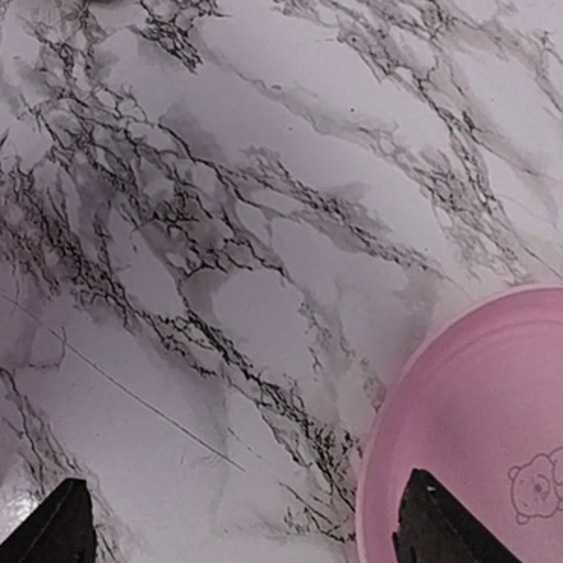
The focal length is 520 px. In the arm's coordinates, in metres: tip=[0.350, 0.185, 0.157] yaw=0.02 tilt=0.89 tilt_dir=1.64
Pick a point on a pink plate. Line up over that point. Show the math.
Pink plate: at (554, 412)
Where the gripper would land: (263, 485)
Offset right in the image ≈ 0.147 m
Offset up in the image ≈ 0.022 m
Image right, in the arm's axes = (cos(yaw), sin(yaw)) = (cos(0.02), sin(0.02)) = (1.000, 0.020)
Image up, in the arm's axes = (-sin(yaw), cos(yaw)) = (-0.020, 1.000)
Move = offset right × image right + offset up × image up = 0.147 × (1.000, 0.020) + 0.022 × (-0.020, 1.000) = (0.147, 0.025) m
Goal = tip + move = (0.350, 0.185) + (0.147, 0.025) = (0.497, 0.210) m
Length of the move = √(0.147² + 0.025²) = 0.149 m
Lined up already (within 0.02 m)? 0.149 ≥ 0.02, so no
